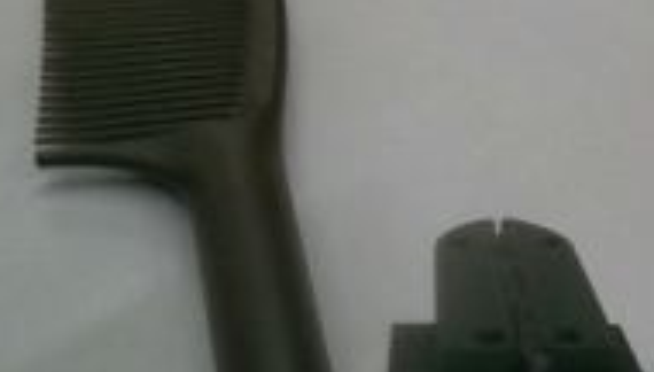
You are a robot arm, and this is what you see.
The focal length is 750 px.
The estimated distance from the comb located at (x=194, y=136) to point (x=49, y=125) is 28 mm.
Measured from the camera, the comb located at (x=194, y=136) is 154 mm away.
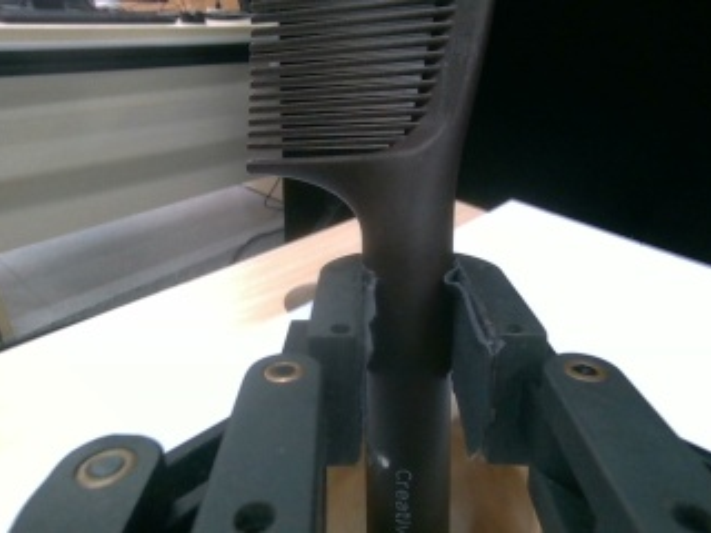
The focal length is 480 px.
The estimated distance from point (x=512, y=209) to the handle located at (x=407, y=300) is 404 mm.
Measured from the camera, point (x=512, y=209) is 467 mm away.
